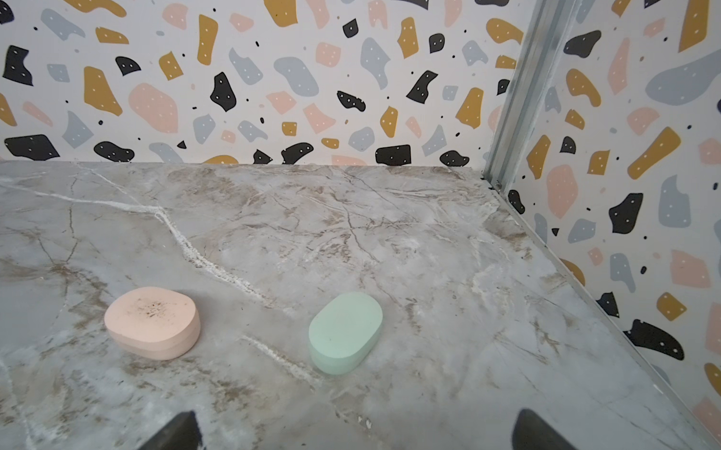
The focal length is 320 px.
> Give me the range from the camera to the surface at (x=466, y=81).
It's roughly 46.5 centimetres from the lens.
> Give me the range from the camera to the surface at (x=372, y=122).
It's roughly 47.8 centimetres from the lens.
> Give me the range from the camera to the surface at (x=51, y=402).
It's roughly 18.4 centimetres from the lens.
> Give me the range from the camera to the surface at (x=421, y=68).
It's roughly 44.8 centimetres from the lens.
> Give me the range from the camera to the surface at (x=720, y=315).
It's roughly 25.5 centimetres from the lens.
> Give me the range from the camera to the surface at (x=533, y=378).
It's roughly 22.4 centimetres from the lens.
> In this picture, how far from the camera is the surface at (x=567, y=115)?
It's 41.4 centimetres away.
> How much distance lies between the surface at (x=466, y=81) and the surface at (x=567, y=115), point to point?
Somewhere around 13.7 centimetres.
